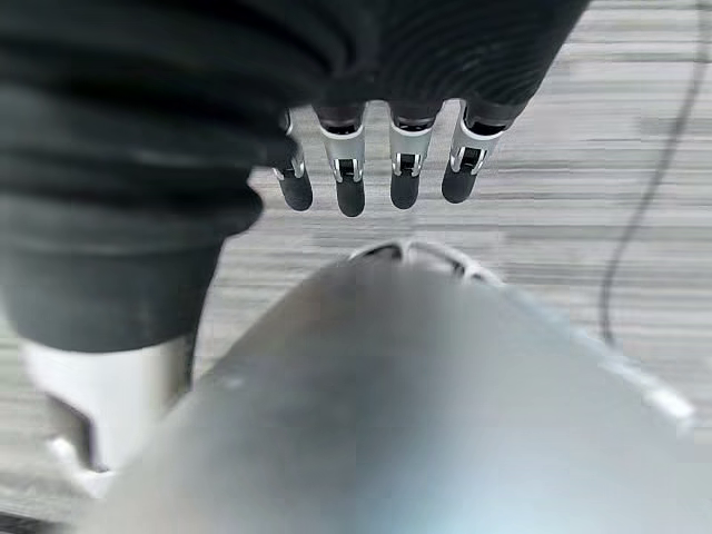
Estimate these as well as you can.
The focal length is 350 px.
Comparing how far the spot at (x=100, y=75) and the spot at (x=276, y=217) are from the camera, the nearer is the spot at (x=100, y=75).
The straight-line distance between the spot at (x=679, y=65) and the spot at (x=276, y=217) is 29.1 inches.
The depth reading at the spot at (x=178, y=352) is 2.4 inches.
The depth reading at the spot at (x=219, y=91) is 1.7 inches.
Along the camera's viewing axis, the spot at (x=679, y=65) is 22.5 inches out.
